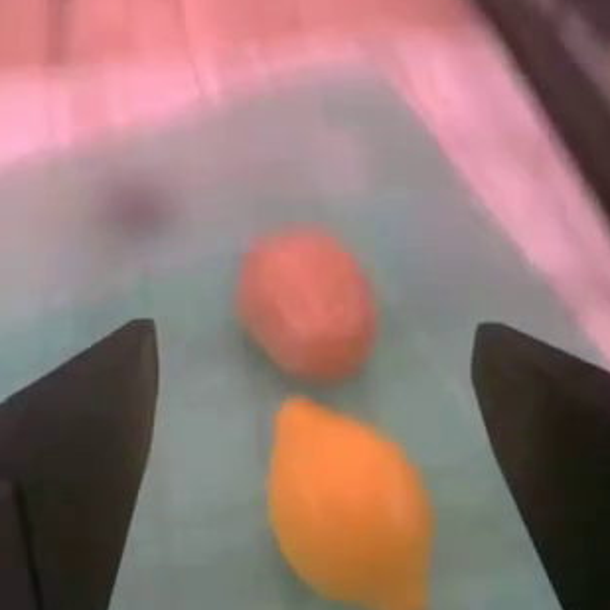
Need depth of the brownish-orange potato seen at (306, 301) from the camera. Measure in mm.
The depth is 205 millimeters.
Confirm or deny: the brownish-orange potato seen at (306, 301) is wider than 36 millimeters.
Yes
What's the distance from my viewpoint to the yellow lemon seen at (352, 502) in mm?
Around 166 millimeters.
